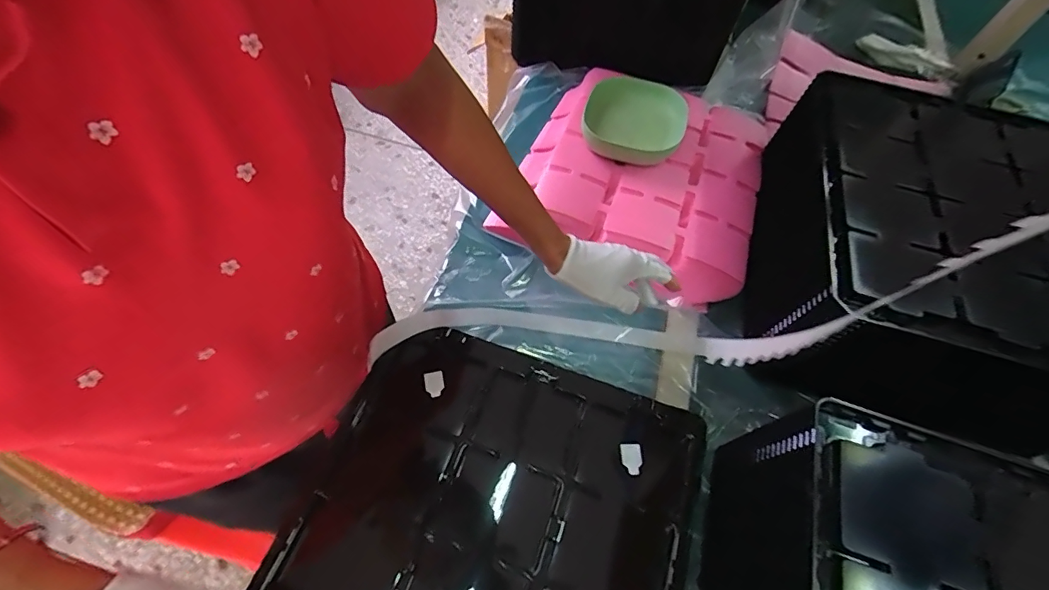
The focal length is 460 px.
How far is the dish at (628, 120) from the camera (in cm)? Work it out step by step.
Edges: (581, 120), (688, 120)
Physical size ≈ 15.6 cm
Size in the image = 688 - 581 = 107 px
Depth = focal length * physical size / size in the image = 460 * 15.6 / 107 = 67.1 cm
